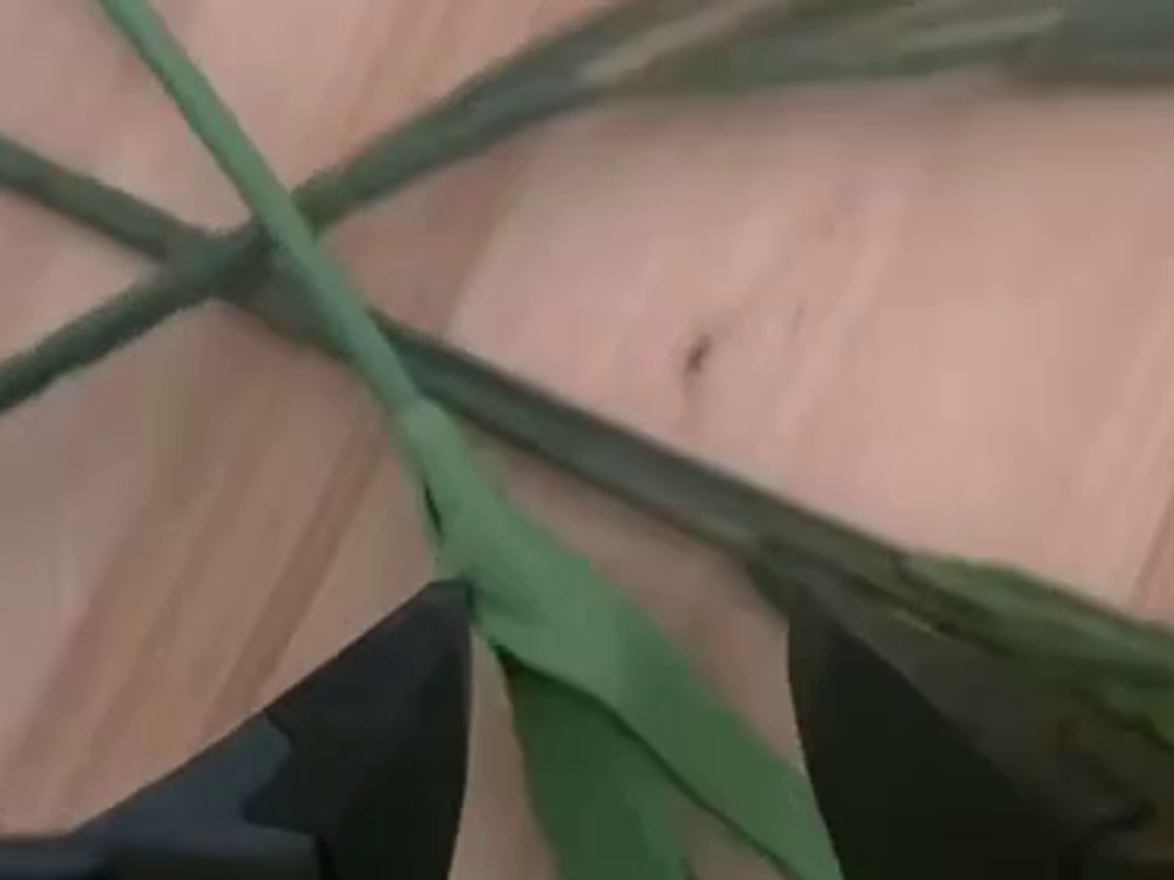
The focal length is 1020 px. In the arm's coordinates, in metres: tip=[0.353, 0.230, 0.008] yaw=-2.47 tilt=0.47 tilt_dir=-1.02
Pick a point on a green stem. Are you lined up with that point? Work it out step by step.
Green stem: at (571, 643)
Going straight down, the gripper lands at: (628, 634)
Gap right in the picture ≈ -0.006 m
Gap up in the picture ≈ -0.001 m
Picture right, in the arm's axes = (cos(yaw), sin(yaw)) = (cos(-2.47), sin(-2.47)) = (-0.783, -0.622)
Picture up, in the arm's axes = (-sin(yaw), cos(yaw)) = (0.622, -0.783)
Move = gap right × picture right + gap up × picture up = -0.006 × (-0.783, -0.622) + (-0.001) × (0.622, -0.783) = (0.004, 0.005) m
Goal = tip + move = (0.353, 0.230) + (0.004, 0.005) = (0.357, 0.235) m
Length of the move = √(0.004² + 0.005²) = 0.006 m
Lined up (within 0.02 m)? 0.006 < 0.02, so yes
